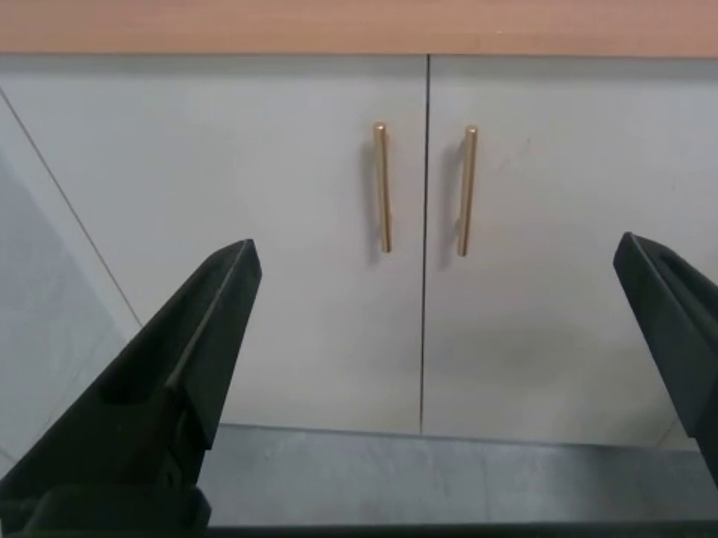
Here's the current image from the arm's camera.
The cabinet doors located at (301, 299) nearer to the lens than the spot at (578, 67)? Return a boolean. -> False
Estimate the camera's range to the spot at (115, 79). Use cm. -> 42.0cm, roughly.
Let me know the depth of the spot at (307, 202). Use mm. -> I'd estimate 486mm.
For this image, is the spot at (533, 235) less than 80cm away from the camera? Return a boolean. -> True
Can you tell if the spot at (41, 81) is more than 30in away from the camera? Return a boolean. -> False
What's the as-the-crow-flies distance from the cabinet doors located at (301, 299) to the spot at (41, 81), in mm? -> Estimated: 317mm.
